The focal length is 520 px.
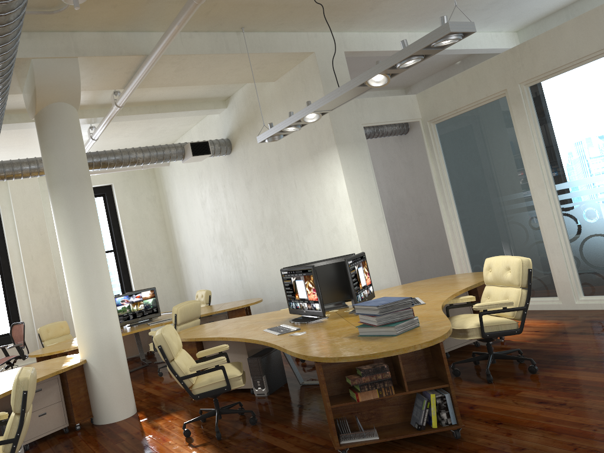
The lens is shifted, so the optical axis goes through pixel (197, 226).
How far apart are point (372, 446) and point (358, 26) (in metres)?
6.05

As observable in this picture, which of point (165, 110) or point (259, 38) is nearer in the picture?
point (259, 38)

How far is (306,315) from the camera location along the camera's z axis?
5447 mm

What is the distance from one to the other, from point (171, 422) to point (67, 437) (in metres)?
1.18

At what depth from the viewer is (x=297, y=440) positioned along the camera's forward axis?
164 inches

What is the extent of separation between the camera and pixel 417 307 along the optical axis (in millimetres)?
4760

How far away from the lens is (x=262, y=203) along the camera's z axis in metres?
9.29

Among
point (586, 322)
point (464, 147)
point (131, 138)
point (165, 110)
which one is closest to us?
point (586, 322)

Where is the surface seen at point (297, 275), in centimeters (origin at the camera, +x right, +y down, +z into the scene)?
(103, 51, 538)

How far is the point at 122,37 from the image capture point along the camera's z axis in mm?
6262

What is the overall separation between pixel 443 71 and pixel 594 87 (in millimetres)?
5185

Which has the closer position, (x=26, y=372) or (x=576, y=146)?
(x=26, y=372)

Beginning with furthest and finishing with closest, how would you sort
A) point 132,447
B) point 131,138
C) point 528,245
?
1. point 131,138
2. point 528,245
3. point 132,447

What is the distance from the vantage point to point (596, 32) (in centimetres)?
587

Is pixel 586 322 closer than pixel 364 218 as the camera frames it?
Yes

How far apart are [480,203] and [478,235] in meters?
0.47

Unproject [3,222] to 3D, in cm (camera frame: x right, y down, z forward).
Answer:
(-443, -9, 1198)

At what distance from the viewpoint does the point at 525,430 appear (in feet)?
11.4

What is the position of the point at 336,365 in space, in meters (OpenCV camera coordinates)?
(1.03, 1.04, 3.88)

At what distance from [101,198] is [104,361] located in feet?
53.3

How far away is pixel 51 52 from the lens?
5876 mm

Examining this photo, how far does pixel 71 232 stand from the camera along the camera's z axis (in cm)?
598

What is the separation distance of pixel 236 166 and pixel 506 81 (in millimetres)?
4551
